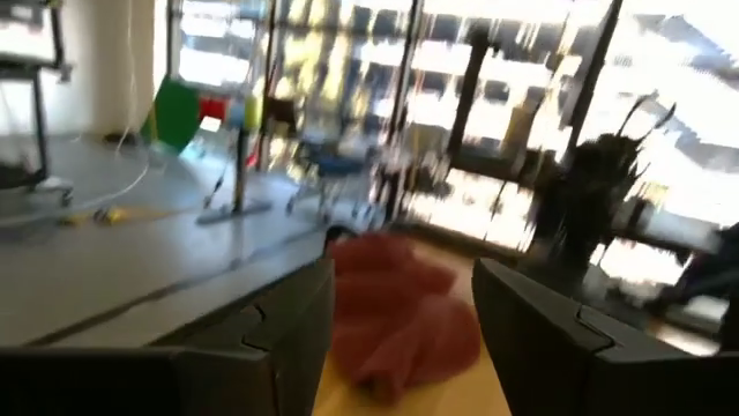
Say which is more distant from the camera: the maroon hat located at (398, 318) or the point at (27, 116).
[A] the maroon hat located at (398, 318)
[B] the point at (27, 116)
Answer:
B
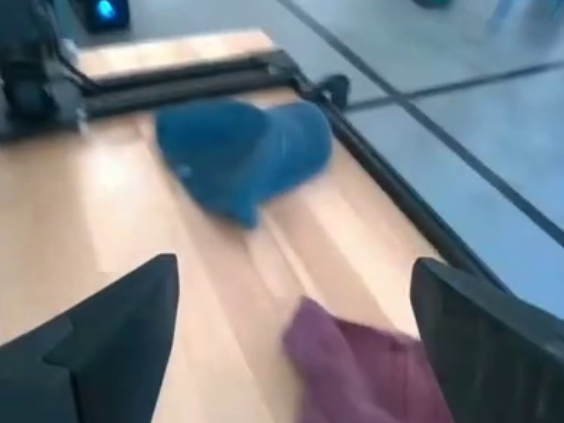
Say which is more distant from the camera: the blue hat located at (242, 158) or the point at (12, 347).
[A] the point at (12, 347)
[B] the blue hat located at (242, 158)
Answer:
B
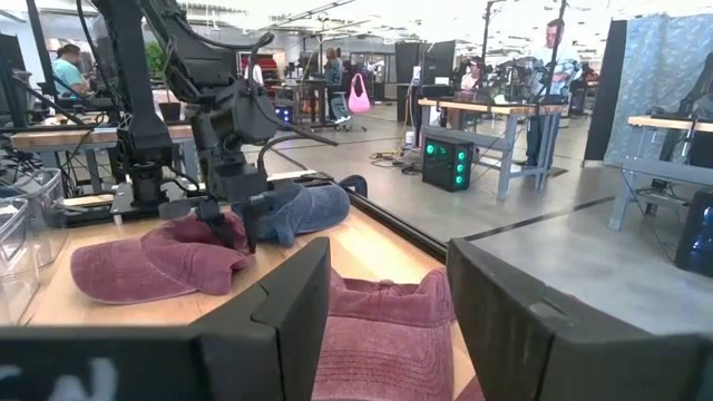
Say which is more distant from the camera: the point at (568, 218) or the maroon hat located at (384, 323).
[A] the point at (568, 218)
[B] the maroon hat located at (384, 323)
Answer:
A
